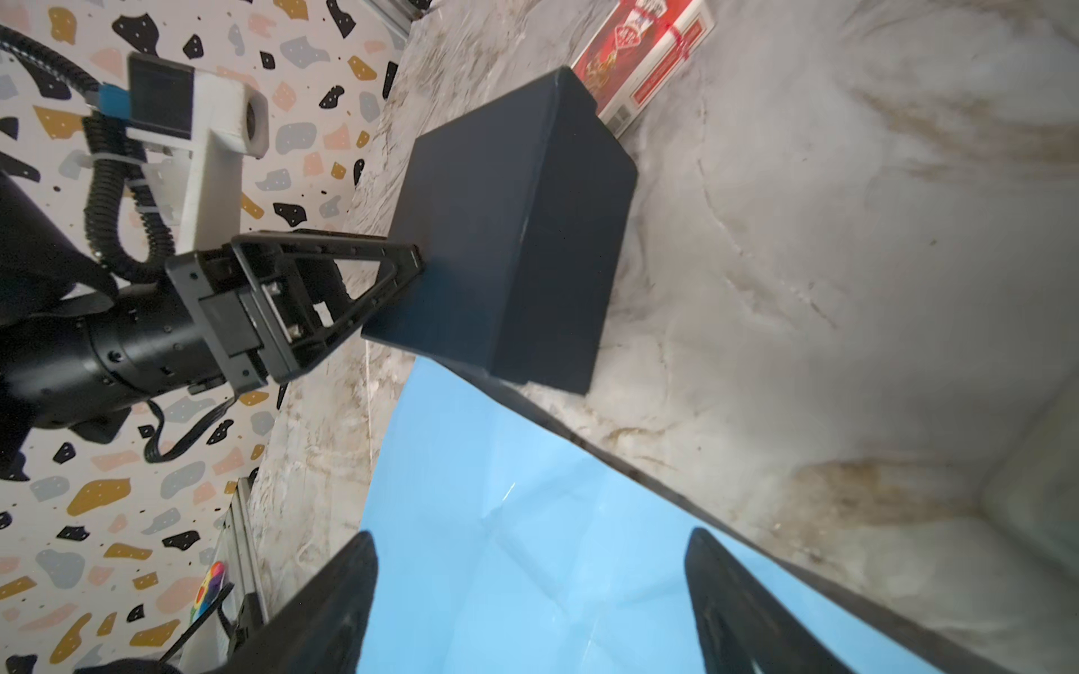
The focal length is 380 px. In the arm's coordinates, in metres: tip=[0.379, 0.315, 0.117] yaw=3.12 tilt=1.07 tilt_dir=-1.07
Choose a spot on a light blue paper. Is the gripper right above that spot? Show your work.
Light blue paper: at (530, 549)
Where the gripper would land: (679, 529)
Offset right in the image: about -0.085 m
Offset up in the image: about -0.012 m
Image right, in the arm's axes = (cos(yaw), sin(yaw)) = (cos(3.12), sin(3.12)) = (-1.000, 0.022)
Image up, in the arm's axes = (-sin(yaw), cos(yaw)) = (-0.022, -1.000)
Move = offset right * image right + offset up * image up = -0.085 * (-1.000, 0.022) + (-0.012) * (-0.022, -1.000) = (0.085, 0.010) m
Target = tip + move = (0.379, 0.315) + (0.085, 0.010) = (0.464, 0.325) m
Length of the move = sqrt(0.085^2 + 0.010^2) = 0.086 m
Lined up (within 0.02 m)? 0.086 >= 0.02, so no
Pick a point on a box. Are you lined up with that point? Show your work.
Box: at (635, 52)
Where the gripper would land: (679, 529)
Offset right in the image: about 0.024 m (measured in the arm's xy plane; from this camera angle, the point appears left of the landing spot)
Offset up in the image: about 0.230 m
Image right, in the arm's axes = (cos(yaw), sin(yaw)) = (cos(3.12), sin(3.12)) = (-1.000, 0.022)
Image up, in the arm's axes = (-sin(yaw), cos(yaw)) = (-0.022, -1.000)
Move = offset right * image right + offset up * image up = 0.024 * (-1.000, 0.022) + 0.230 * (-0.022, -1.000) = (-0.029, -0.229) m
Target = tip + move = (0.379, 0.315) + (-0.029, -0.229) = (0.350, 0.086) m
Length of the move = sqrt((-0.029)^2 + (-0.229)^2) = 0.231 m
Lined up (within 0.02 m)? 0.231 >= 0.02, so no
